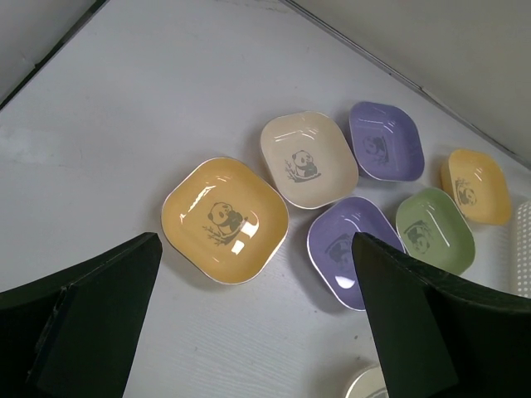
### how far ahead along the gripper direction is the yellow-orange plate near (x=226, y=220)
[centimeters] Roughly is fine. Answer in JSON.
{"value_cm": 17}

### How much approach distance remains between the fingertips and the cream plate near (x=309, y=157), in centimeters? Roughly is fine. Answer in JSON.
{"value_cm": 29}

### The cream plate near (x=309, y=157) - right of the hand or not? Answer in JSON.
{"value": true}

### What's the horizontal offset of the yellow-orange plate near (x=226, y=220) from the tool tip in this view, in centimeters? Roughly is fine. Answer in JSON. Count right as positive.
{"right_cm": -5}

